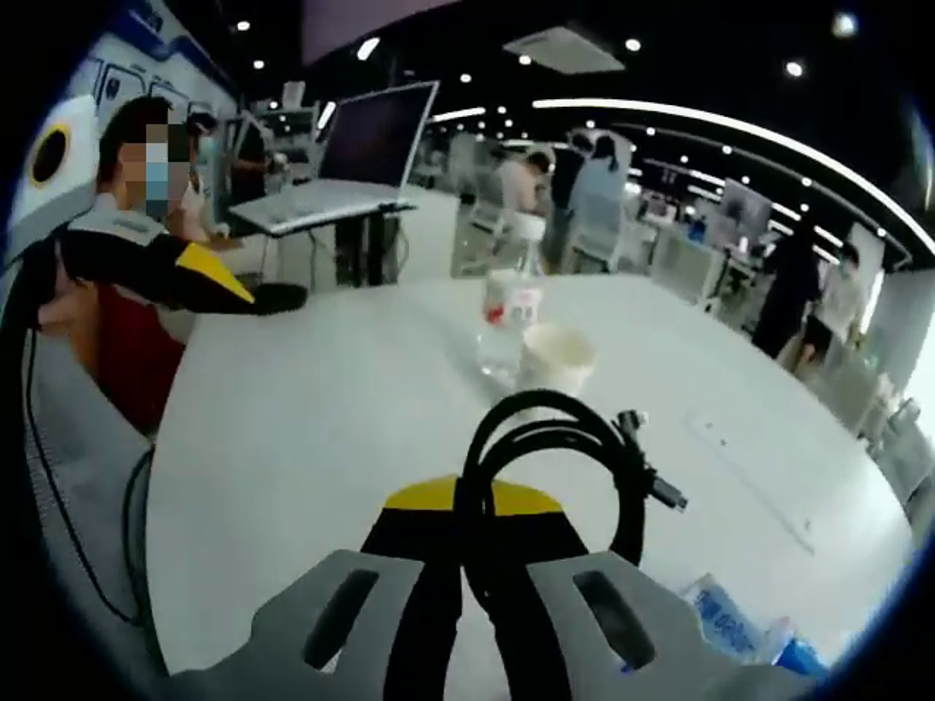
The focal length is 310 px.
Prompt: To shift a digital zoom from framing the monitor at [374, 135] to framing the paper cup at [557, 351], which horizontal direction must the view pan in the image, left or right?
Options: right | left
Response: right

Prompt: In this photo, which way should my eyes move to go from the paper cup to the monitor, left or right?
Options: left | right
Response: left

Prompt: If they were matching objects, which would take up more pixels in this wrist-camera shot, the paper cup or the monitor?
Options: the paper cup | the monitor
Response: the paper cup

Prompt: Which of the monitor or the paper cup sits with a smaller gap to the image's upper border?
Options: the monitor | the paper cup
Response: the monitor

Prompt: After turning the picture upside down, would the paper cup end up nearer the top edge than the monitor?
Options: no | yes
Response: yes

Prompt: Judging sizes from this photo as if everything were the same distance away, would you underestimate or overestimate the size of the monitor relative to the bottle at [514, 276]?
Options: underestimate | overestimate
Response: underestimate

